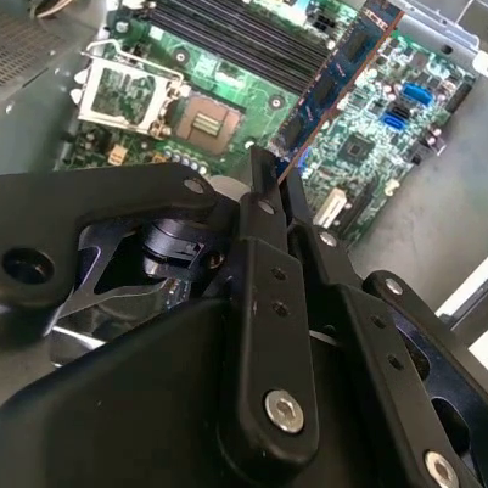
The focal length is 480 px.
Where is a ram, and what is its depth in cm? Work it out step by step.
Pixel: (341, 74)
Edges: (282, 156), (388, 2)
Size in the image = sqrt((388 - 282)**2 + (156 - 2)**2) = 187 px
True size ~ 5.5 cm
Depth = focal length * true size / size in the image = 480 * 5.5 / 187 = 14.1 cm
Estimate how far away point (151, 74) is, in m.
0.33
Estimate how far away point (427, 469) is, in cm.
6.2
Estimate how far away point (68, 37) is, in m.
0.30
